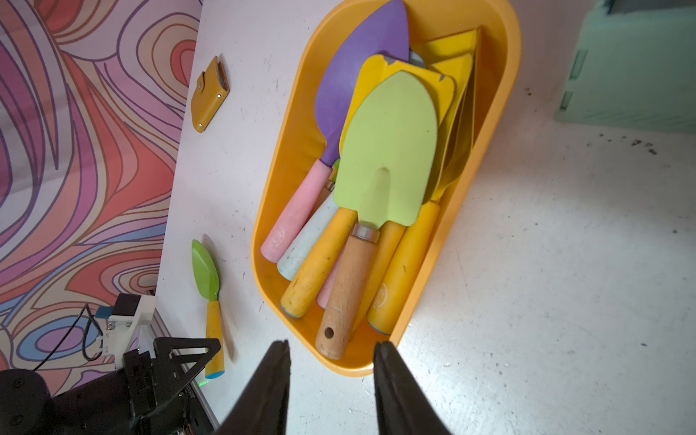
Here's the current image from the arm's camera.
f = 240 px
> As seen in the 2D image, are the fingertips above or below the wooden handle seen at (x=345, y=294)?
below
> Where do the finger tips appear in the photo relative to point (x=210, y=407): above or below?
above
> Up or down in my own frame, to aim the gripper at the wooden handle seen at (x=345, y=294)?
down
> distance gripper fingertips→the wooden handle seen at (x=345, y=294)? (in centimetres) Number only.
7.9
